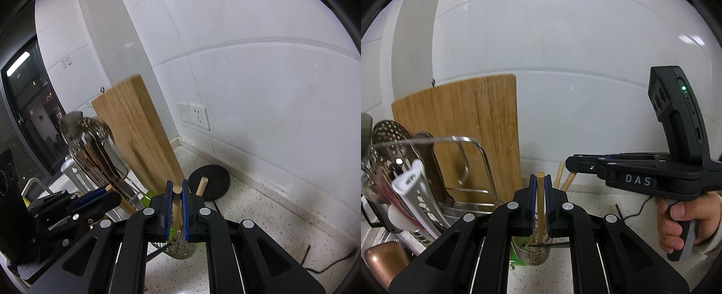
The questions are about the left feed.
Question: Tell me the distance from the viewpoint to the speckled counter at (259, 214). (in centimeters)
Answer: Around 33.4 centimeters

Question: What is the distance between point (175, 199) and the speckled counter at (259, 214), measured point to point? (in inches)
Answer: Around 14.2 inches

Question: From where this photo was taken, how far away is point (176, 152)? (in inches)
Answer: Around 28.0 inches

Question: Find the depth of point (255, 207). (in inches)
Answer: Around 14.1 inches

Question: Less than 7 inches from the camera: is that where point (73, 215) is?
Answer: Yes

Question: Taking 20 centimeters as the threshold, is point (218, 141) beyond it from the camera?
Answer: Yes

